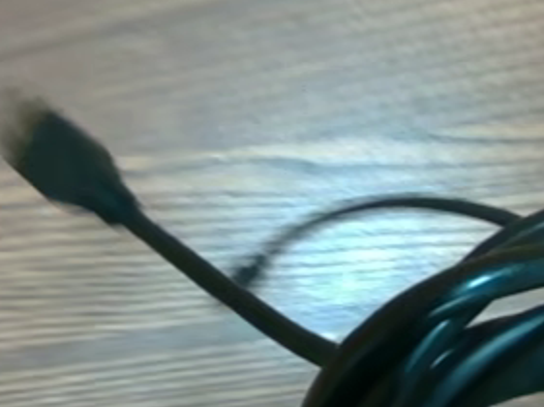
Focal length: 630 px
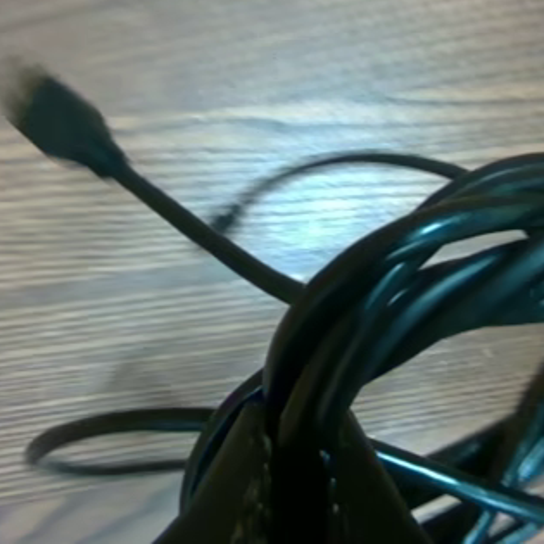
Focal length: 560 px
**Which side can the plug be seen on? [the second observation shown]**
left

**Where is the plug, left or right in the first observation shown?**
left

